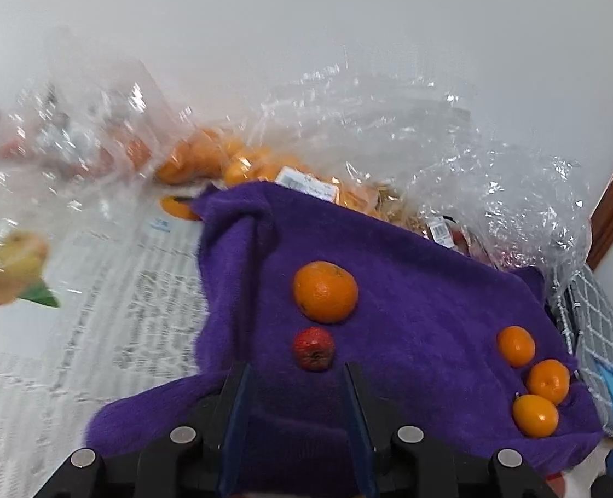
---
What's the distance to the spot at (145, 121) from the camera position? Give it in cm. About 24.0 cm
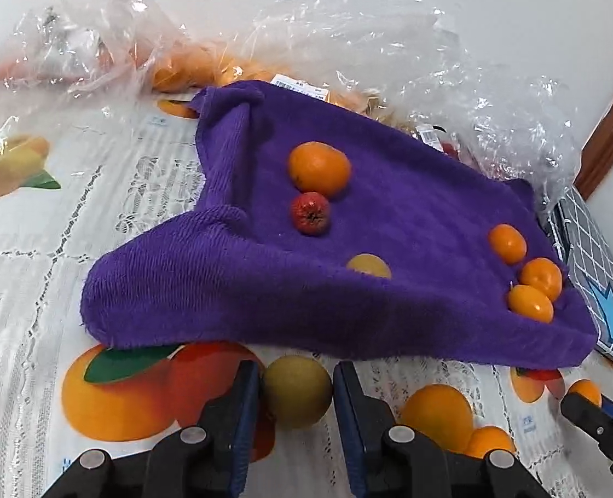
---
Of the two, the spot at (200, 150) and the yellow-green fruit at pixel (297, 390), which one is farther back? The spot at (200, 150)
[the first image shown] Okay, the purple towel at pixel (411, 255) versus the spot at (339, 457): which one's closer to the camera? The spot at (339, 457)
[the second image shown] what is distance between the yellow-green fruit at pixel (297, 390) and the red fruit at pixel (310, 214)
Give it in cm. About 10.3 cm
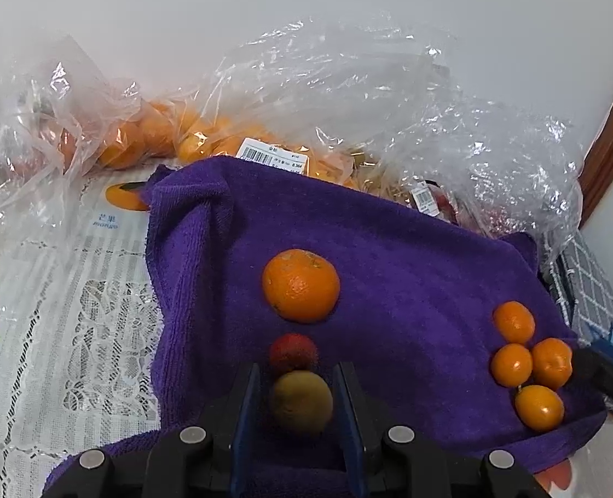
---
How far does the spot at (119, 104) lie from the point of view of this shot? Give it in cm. About 21.8 cm
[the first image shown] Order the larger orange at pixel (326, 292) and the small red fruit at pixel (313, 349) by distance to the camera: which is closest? The small red fruit
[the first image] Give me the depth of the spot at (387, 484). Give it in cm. About 6.3 cm
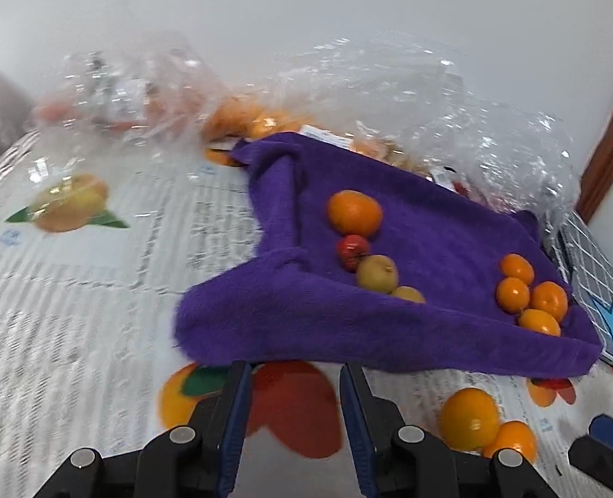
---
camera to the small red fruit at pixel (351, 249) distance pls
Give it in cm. About 21.6 cm
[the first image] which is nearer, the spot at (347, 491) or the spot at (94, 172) The spot at (347, 491)
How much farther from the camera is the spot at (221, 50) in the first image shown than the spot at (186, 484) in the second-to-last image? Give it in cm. 27.3 cm
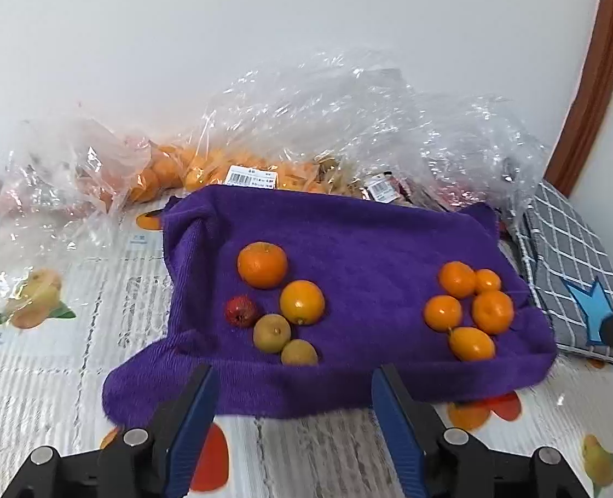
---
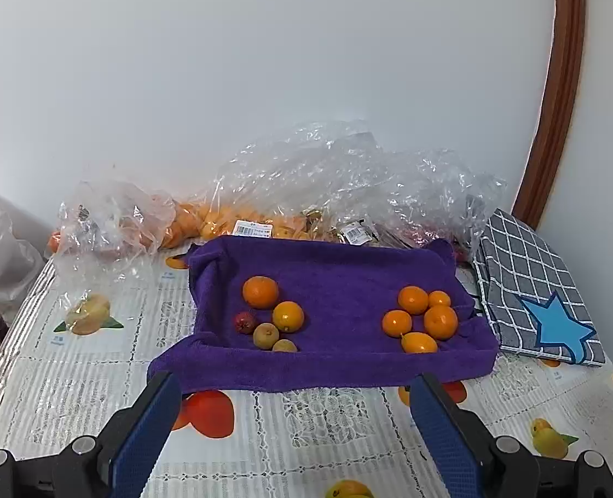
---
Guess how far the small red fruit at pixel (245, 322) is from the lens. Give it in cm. About 34.0 cm
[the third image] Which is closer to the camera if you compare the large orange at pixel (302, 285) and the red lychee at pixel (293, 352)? The red lychee
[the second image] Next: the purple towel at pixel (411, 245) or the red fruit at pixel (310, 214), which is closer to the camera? The red fruit
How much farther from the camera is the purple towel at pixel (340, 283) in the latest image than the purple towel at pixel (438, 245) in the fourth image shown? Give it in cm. 14.1 cm
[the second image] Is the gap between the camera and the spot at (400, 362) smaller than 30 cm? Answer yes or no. Yes
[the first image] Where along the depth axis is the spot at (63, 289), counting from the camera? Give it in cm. About 15.8 cm
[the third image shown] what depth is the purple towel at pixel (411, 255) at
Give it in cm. About 28.2 cm
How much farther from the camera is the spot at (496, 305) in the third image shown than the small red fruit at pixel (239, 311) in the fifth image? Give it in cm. 3.6 cm
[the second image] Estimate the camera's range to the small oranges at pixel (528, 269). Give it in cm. About 24.9 cm
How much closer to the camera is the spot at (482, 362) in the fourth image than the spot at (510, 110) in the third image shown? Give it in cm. 9.3 cm
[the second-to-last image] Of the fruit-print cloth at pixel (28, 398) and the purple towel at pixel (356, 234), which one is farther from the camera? The purple towel
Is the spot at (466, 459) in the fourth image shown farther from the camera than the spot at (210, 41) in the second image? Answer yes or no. No
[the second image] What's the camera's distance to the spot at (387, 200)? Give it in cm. About 26.4 cm
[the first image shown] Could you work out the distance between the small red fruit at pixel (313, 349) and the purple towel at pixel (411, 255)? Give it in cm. About 17.3 cm
